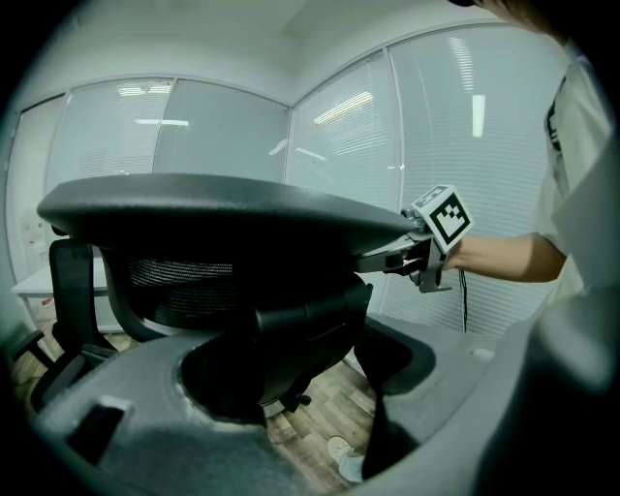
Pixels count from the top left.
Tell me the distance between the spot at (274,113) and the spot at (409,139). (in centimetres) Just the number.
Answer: 143.8
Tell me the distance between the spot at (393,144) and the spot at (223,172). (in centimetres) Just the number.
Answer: 134.5
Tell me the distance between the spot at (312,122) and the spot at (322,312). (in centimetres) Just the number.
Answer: 155.2
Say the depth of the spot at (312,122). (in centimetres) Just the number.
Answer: 110.2
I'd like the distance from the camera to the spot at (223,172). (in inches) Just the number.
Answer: 44.5
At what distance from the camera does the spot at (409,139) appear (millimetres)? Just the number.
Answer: 579
